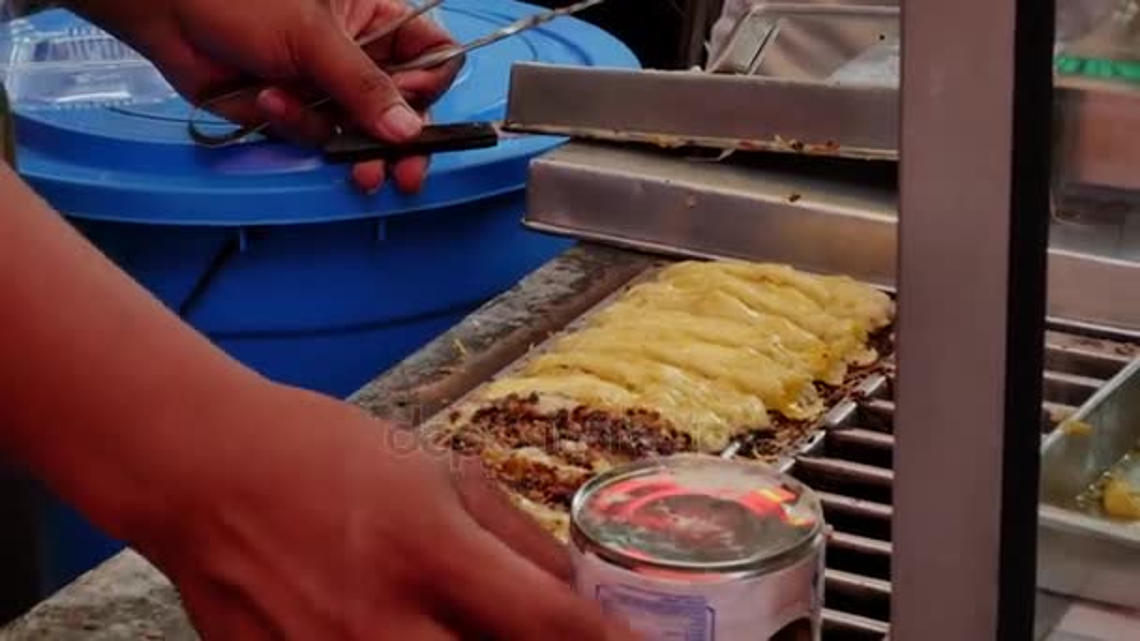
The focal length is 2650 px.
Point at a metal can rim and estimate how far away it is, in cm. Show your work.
Location: (694, 566)
Endpoints: (570, 518), (822, 538)
Apparent span = √((822 − 570)² + (538 − 518)²) = 253 px
True span ≈ 7.6 cm
Depth = focal length × true span ÷ apparent span = 2650 × 7.6 ÷ 253 = 79.6 cm
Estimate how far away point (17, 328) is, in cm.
77.4
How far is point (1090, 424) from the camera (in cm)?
88.3
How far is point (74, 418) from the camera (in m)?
0.771
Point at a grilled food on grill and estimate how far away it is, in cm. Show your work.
Location: (672, 375)
Endpoints: (462, 450), (889, 300)
Apparent span = √((889 − 462)² + (450 − 300)²) = 453 px
True span ≈ 18.7 cm
Depth = focal length × true span ÷ apparent span = 2650 × 18.7 ÷ 453 = 109.4 cm
